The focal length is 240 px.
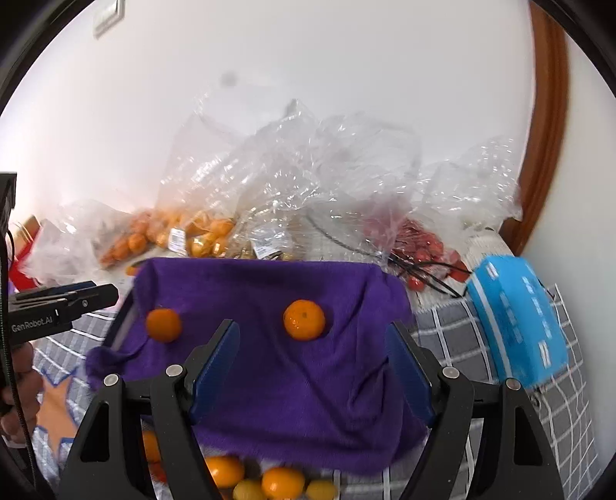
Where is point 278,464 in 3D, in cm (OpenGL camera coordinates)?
(-3.0, -17.5, -14.8)

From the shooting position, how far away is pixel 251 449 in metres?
0.134

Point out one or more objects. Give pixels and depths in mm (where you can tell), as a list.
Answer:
- blue packet (519, 319)
- purple cloth (269, 384): 203 mm

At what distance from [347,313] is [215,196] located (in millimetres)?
249

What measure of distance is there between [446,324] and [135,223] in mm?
527

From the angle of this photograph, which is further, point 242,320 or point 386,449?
point 242,320

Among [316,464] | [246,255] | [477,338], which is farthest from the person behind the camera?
[246,255]

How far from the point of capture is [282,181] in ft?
0.867

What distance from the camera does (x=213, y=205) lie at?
12.88 inches

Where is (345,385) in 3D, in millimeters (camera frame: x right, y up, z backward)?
(31, -114, -198)

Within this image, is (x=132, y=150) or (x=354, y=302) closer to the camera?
(x=354, y=302)

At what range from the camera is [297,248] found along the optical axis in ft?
1.001

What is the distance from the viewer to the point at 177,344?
23.3cm

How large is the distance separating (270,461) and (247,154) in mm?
360

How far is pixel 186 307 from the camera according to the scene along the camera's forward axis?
272 mm

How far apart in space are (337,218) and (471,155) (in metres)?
0.233

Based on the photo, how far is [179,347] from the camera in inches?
9.07

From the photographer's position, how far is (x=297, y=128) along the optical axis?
0.955 ft
